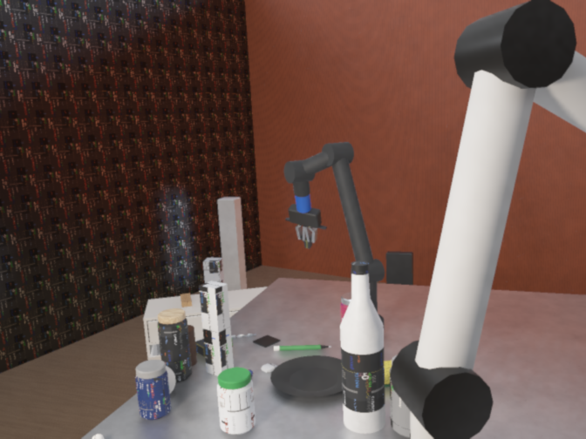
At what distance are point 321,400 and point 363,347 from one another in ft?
0.705

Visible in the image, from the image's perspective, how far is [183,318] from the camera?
1137mm

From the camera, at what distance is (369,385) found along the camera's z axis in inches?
35.78

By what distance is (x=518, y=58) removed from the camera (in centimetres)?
63.3

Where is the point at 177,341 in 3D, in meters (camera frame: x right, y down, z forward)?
(-0.247, 0.260, 1.128)

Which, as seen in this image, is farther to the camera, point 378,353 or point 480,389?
point 378,353

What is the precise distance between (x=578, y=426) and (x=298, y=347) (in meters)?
0.606

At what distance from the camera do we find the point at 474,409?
70.9 cm

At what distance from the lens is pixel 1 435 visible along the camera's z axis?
7.755 feet

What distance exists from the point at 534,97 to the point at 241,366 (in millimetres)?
840

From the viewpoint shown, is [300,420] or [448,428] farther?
[300,420]

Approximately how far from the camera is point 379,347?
90.7cm

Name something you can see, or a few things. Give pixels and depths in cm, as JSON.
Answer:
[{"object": "jar", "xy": [235, 401], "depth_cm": 92.6}, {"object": "tile", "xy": [266, 341], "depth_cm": 132.9}, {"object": "plate", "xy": [309, 376], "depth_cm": 113.3}]

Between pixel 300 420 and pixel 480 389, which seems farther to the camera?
pixel 300 420

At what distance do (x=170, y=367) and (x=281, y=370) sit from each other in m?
0.239

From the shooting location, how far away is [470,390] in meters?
0.702

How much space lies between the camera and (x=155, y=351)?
89.23 inches

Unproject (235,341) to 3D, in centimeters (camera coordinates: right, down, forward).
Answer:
(-14.8, 31.3, 134.4)
